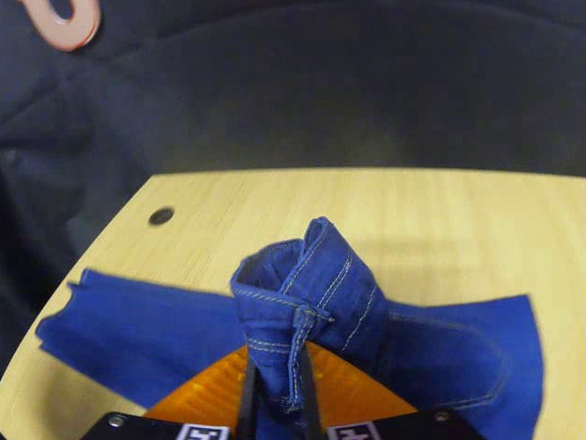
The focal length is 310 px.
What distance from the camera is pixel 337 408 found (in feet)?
0.262

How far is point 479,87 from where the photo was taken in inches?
10.96

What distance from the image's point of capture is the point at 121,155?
45.2 centimetres

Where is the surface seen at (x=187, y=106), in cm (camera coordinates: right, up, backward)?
(-14.8, 18.5, -37.7)

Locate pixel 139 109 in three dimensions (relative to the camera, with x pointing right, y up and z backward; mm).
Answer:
(-234, 196, -384)

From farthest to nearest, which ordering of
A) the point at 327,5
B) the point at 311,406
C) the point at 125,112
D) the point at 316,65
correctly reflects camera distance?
the point at 125,112 > the point at 316,65 > the point at 327,5 > the point at 311,406

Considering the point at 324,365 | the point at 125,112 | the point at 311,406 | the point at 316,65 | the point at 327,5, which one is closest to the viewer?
the point at 311,406

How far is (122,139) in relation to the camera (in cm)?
42.8

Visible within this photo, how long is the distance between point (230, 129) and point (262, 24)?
7.06 inches

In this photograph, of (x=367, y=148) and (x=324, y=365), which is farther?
(x=367, y=148)

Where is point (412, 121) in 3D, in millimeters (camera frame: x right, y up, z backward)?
(156, 143, -342)

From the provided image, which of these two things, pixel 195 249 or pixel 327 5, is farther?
pixel 195 249

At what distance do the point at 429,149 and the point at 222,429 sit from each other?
1.339 feet

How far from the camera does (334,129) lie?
376mm

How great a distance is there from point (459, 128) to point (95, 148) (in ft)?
1.925

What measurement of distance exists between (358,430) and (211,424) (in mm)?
46

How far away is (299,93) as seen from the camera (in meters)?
0.339

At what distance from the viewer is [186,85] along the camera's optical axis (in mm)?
351

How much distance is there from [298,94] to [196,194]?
0.233 m

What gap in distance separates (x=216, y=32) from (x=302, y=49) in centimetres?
11.1

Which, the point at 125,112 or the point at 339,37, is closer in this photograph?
the point at 339,37

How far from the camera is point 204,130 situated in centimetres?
40.8

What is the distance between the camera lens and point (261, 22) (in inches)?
10.55
